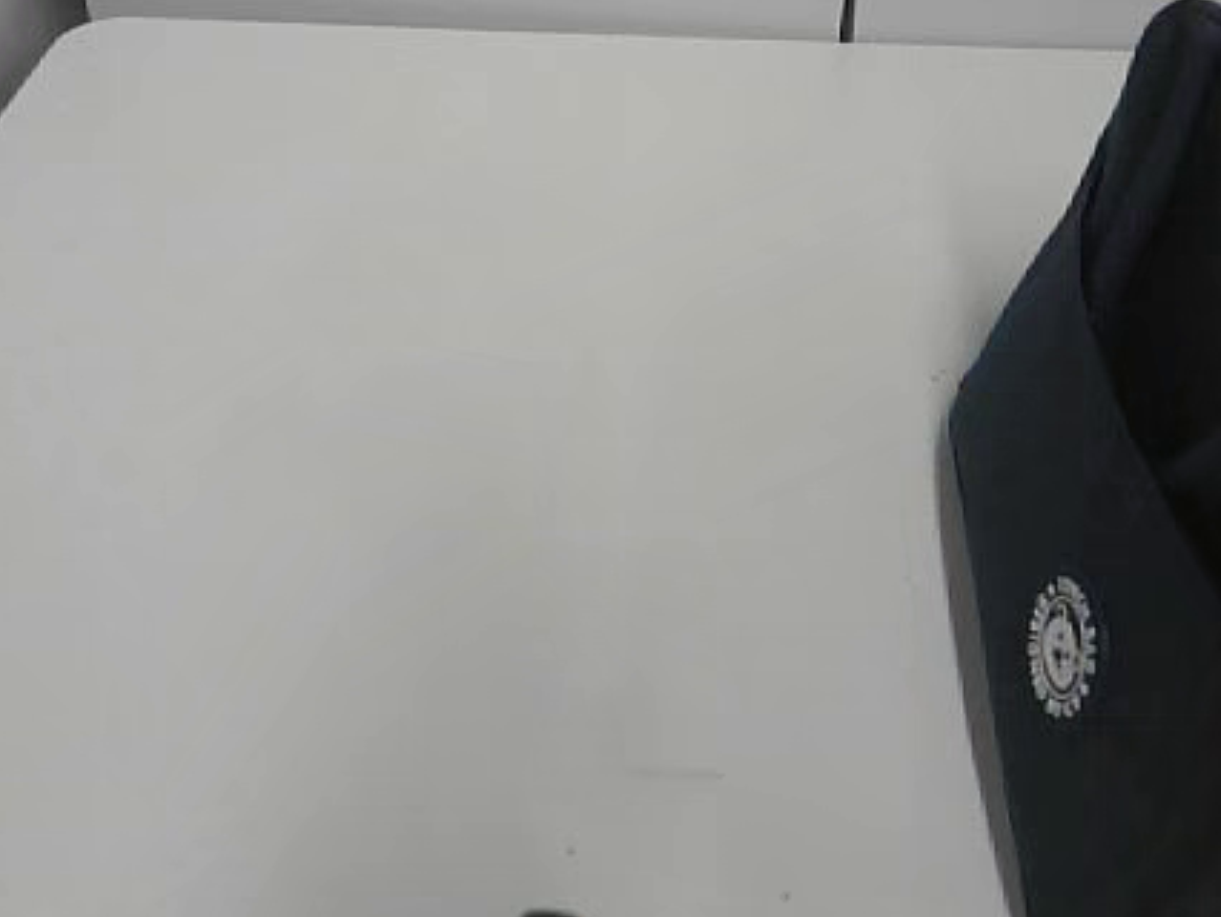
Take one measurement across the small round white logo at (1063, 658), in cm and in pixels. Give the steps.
True span ≈ 3.5 cm
Opposite edges: (1063, 577), (1063, 717)
Span in pixels = 717 - 577 = 140 px
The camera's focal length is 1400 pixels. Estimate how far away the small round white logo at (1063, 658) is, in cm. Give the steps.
Distance from the camera = focal length * true span / span in pixels = 1400 * 3.5 / 140 = 35.0 cm
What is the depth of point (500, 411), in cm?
47.3
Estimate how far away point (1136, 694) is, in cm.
32.9
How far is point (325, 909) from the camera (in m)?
0.356
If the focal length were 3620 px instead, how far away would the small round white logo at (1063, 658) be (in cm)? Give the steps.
Distance from the camera = focal length * true span / span in pixels = 3620 * 3.5 / 140 = 90.5 cm
